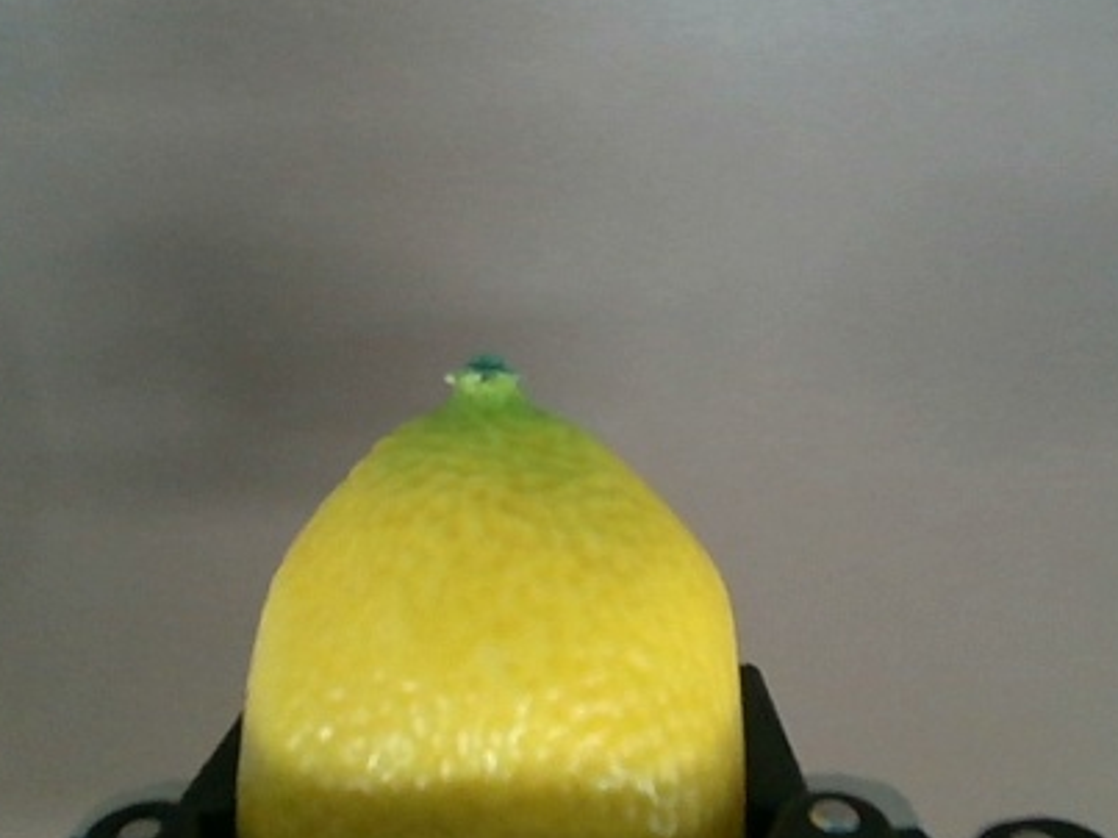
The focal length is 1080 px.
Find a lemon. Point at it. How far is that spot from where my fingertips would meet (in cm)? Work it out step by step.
Where the fingertips would meet: at (515, 706), depth: about 16.4 cm
Lemon: at (497, 781), depth: about 9.9 cm
Forward = object depth - fingertip depth = 9.9 - 16.4 = -6.5 cm
Right of the fingertips: about 0.3 cm
Down from the fingertips: about -1.6 cm
Total distance = sqrt(forward^2 + right^2 + down^2) = sqrt((-6.5)^2 + 0.3^2 + (-1.6)^2) = 6.7 cm
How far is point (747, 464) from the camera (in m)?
0.34
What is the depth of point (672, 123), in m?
0.31
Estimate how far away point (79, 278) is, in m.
0.31
